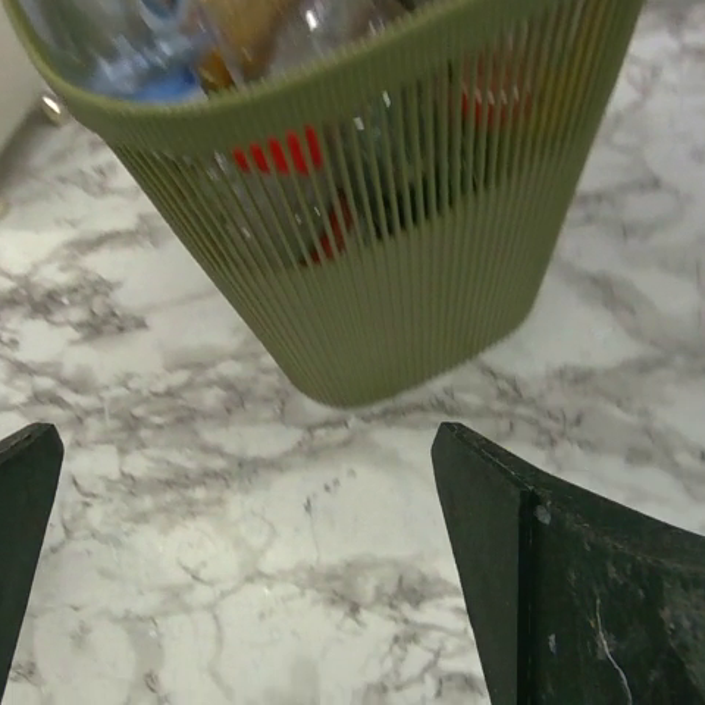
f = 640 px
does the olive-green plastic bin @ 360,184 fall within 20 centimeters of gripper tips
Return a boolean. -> true
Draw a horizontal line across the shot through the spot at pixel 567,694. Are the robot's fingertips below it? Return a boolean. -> false
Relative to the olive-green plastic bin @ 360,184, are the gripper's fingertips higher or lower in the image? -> lower
